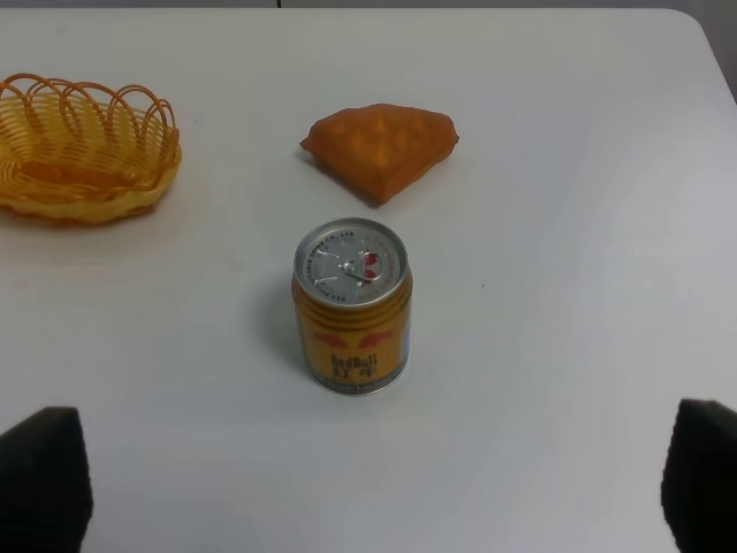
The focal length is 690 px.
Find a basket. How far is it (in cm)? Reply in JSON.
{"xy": [86, 190], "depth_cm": 49.8}
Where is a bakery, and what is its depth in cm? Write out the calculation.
Pixel: (380, 149)
Opposite edges: (334, 175), (421, 109)
Apparent size = √((421 - 334)² + (175 - 109)²) = 109 px
Physical size ≈ 8.0 cm
Depth = focal length · physical size / apparent size = 690 · 8.0 / 109 = 50.6 cm
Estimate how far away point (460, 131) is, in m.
0.55
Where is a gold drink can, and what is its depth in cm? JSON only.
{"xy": [351, 304], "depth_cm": 34.7}
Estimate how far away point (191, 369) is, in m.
0.42
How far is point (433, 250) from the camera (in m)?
0.48
